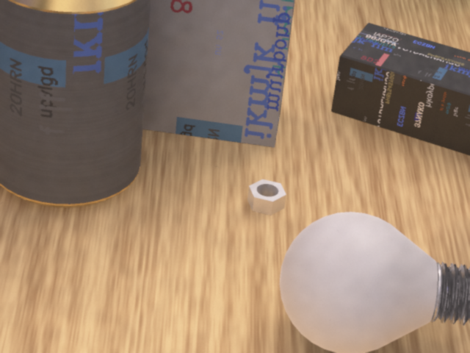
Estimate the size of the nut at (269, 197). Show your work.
Real span ~ 1.8 cm
Endpoints: (248, 193), (284, 201)
Span in the image = sqrt((284 - 248)**2 + (201 - 193)**2) = 37 px
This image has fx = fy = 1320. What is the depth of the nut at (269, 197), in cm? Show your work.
Depth = focal length * real span / span in the image = 1320 * 1.8 / 37 = 64.2 cm
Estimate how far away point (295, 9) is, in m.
0.812
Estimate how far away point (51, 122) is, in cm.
59.3
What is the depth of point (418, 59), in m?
0.701
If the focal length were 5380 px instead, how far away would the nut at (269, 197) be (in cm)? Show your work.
Depth = focal length * real span / span in the image = 5380 * 1.8 / 37 = 261.7 cm
